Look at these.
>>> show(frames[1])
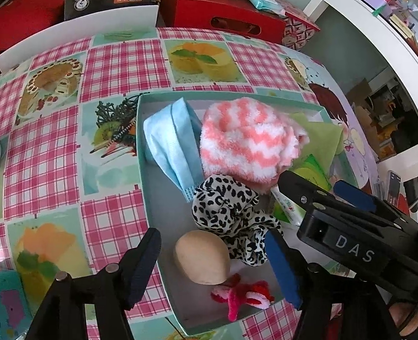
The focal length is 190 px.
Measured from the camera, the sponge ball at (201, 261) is 128 millimeters away.
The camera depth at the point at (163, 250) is 154 millimeters.
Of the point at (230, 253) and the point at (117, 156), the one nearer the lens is the point at (230, 253).
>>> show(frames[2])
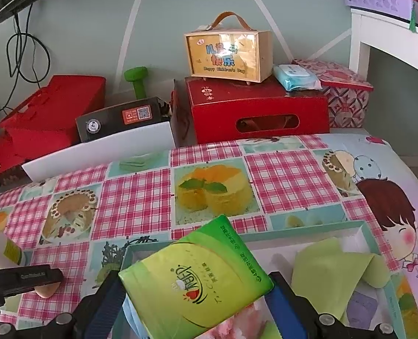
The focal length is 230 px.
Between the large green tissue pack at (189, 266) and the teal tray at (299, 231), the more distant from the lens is the teal tray.
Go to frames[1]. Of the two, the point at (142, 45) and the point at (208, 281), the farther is the point at (142, 45).
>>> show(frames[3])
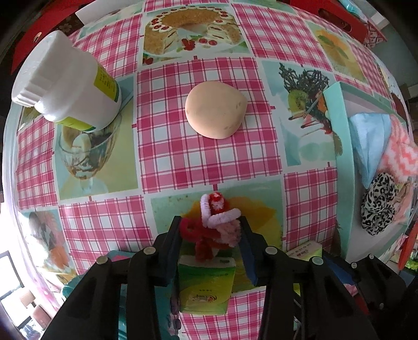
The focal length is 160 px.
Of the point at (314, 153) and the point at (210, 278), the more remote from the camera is the point at (314, 153).
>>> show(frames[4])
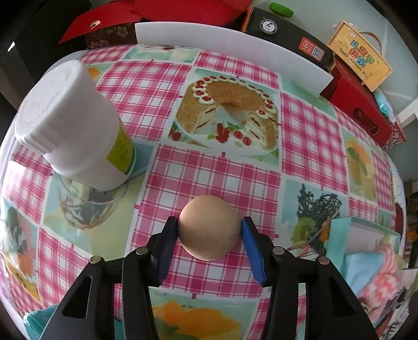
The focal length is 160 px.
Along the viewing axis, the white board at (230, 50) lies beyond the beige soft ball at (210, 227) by 111 millimeters.
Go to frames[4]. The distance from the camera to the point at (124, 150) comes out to 101 millimeters.
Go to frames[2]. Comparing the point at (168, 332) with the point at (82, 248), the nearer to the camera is the point at (168, 332).
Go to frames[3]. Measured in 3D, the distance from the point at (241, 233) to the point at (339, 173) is 127 millimeters.
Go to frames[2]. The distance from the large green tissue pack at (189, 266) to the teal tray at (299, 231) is 178 millimeters.
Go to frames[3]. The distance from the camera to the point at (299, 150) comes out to 132 millimeters.
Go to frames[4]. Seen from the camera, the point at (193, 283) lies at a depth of 112 millimeters.
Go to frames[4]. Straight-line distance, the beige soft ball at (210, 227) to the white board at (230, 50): 290 millimeters.
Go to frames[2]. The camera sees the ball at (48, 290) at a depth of 205 millimeters.
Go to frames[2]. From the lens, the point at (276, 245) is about 240 millimeters away.
